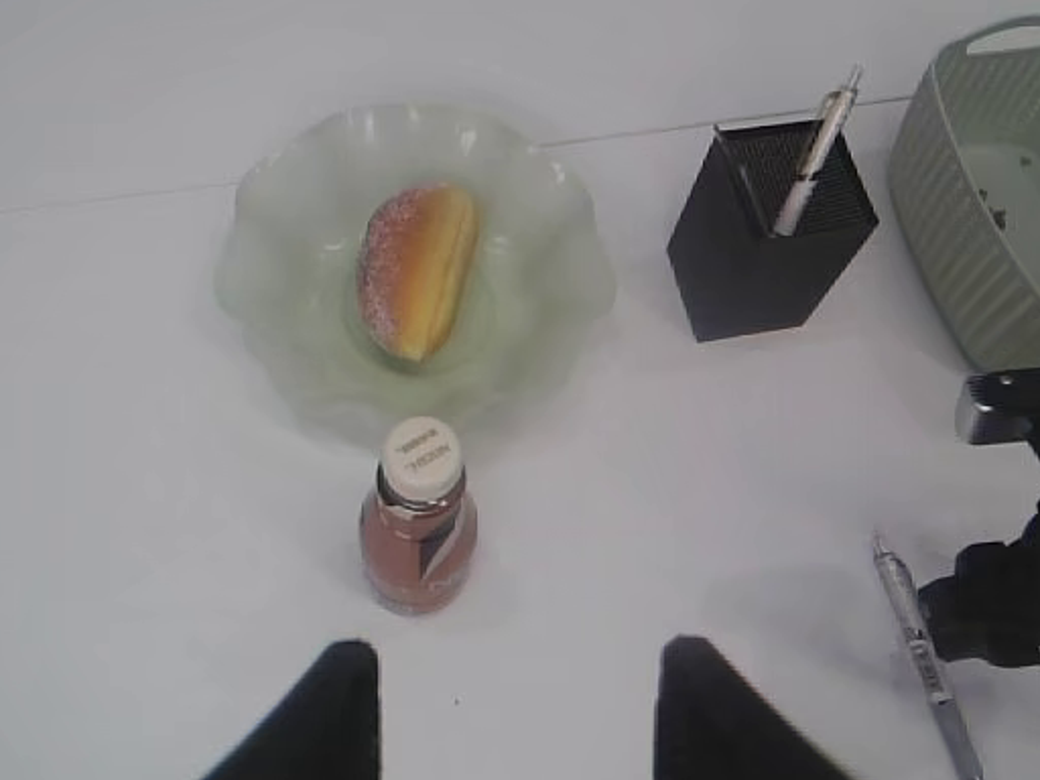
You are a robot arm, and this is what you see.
Could you work out the distance between the pale green plate @ (543, 283) and the basket @ (1020, 155)? In mm, please. Reply in plain English.
As the crow flies, the pale green plate @ (543, 283) to the basket @ (1020, 155) is 359 mm.
How far away does the bread @ (421, 238) sit from the point where this was shot? In mm, please. Reply in plain English.
Measured from the camera, the bread @ (421, 238) is 553 mm away.
Tell me if the bread @ (421, 238) would slide into a 31 mm opening without touching the sides. Return a boolean.
False
Which is more close to camera, the basket @ (1020, 155) or the black pen holder @ (746, 279)? Reply in plain English.
Of the basket @ (1020, 155) and the black pen holder @ (746, 279), the one in front from the camera's view is the black pen holder.
